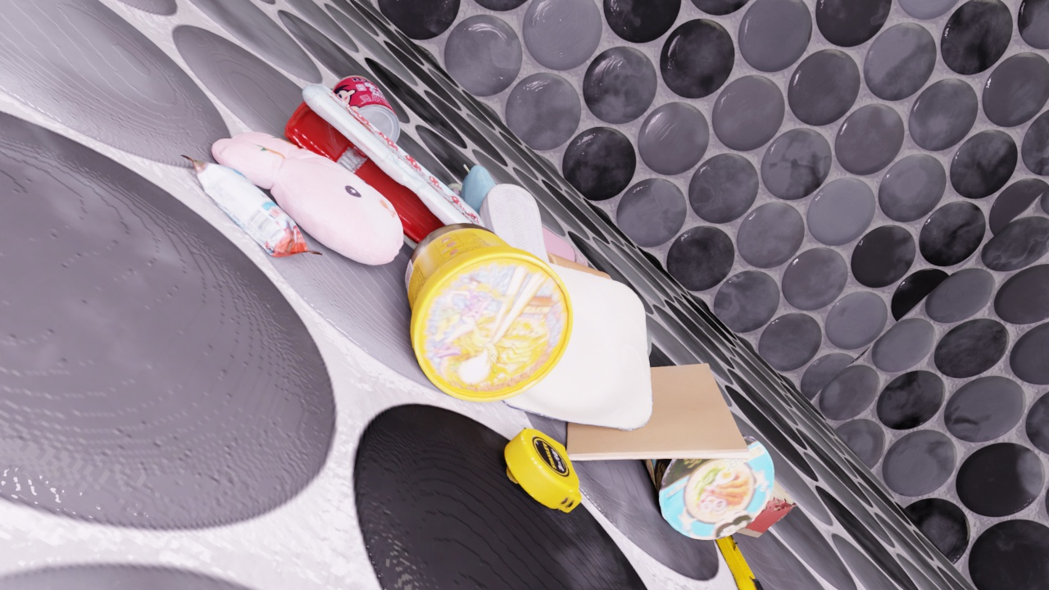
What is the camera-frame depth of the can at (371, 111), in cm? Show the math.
Edge pixels: (337, 82), (399, 135)
Physical size across the view ~ 9.8 cm
Size in the image = sqrt((399 - 337)**2 + (135 - 82)**2) = 82 px
Focal length ~ 750 px
Distance from the camera = focal length * physical size / size in the image = 750 * 9.8 / 82 = 89.6 cm
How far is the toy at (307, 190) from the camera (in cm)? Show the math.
Edge pixels: (223, 138), (394, 259)
Physical size across the view ~ 16.6 cm
Size in the image = sqrt((394 - 223)**2 + (259 - 138)**2) = 209 px
Distance from the camera = focal length * physical size / size in the image = 750 * 16.6 / 209 = 59.6 cm
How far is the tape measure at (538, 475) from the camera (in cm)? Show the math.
Edge pixels: (508, 442), (581, 502)
Physical size across the view ~ 6.6 cm
Size in the image = sqrt((581 - 508)**2 + (502 - 442)**2) = 94 px
Distance from the camera = focal length * physical size / size in the image = 750 * 6.6 / 94 = 52.7 cm
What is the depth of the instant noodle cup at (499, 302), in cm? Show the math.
Edge pixels: (482, 227), (482, 402)
Physical size across the view ~ 13.6 cm
Size in the image = 402 - 227 = 175 px
Distance from the camera = focal length * physical size / size in the image = 750 * 13.6 / 175 = 58.3 cm
